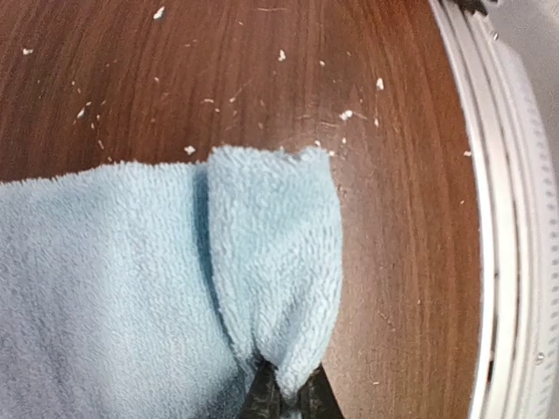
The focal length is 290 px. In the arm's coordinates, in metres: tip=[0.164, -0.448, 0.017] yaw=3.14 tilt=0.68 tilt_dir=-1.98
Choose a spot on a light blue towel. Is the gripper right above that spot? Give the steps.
Light blue towel: pixel (152, 279)
Where the gripper would land: (281, 362)
Offset right in the picture ≈ -0.045 m
Offset up in the picture ≈ 0.032 m
Picture right, in the arm's axes = (cos(yaw), sin(yaw)) = (cos(3.14), sin(3.14)) = (-1.000, 0.002)
Picture up, in the arm's axes = (-sin(yaw), cos(yaw)) = (-0.002, -1.000)
Move = offset right × picture right + offset up × picture up = -0.045 × (-1.000, 0.002) + 0.032 × (-0.002, -1.000) = (0.045, -0.032) m
Target = tip + move = (0.164, -0.448) + (0.045, -0.032) = (0.209, -0.480) m
Length of the move = √(0.045² + (-0.032)²) = 0.055 m
Lined up (within 0.02 m)? 0.055 ≥ 0.02, so no
